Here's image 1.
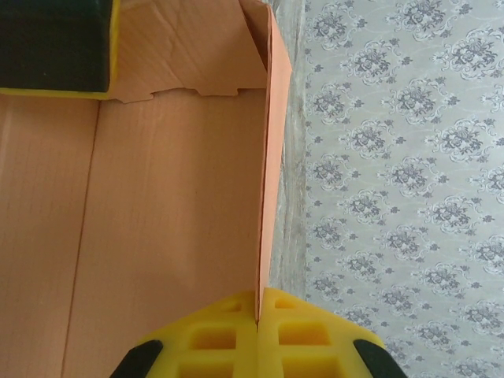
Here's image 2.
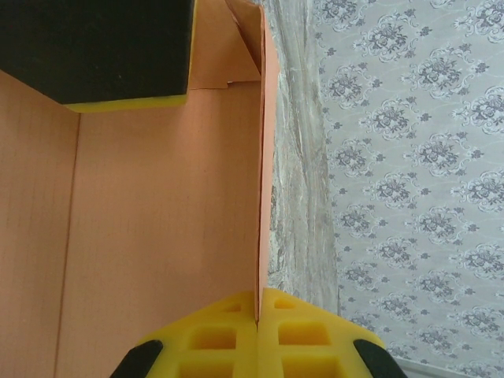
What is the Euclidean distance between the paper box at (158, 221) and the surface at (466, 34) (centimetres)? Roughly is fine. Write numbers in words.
Forty-seven centimetres.
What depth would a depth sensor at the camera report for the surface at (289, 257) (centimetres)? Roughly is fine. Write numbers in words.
Thirty-eight centimetres.
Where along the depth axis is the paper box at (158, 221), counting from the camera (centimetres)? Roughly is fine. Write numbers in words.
Thirteen centimetres.
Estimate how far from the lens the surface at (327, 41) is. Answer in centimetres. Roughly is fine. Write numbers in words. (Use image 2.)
Forty-eight centimetres.
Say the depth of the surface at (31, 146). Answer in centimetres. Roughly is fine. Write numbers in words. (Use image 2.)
Twelve centimetres.
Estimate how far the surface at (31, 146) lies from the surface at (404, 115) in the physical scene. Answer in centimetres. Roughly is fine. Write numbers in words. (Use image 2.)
Forty-eight centimetres.
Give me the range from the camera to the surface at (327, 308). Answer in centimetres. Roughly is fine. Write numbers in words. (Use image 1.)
Sixty-two centimetres.
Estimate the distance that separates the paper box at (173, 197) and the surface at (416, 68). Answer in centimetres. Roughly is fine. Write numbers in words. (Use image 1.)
Forty-five centimetres.
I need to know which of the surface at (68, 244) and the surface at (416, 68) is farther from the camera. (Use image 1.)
The surface at (416, 68).
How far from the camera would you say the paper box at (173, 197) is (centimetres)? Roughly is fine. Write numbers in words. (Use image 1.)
Thirteen centimetres.
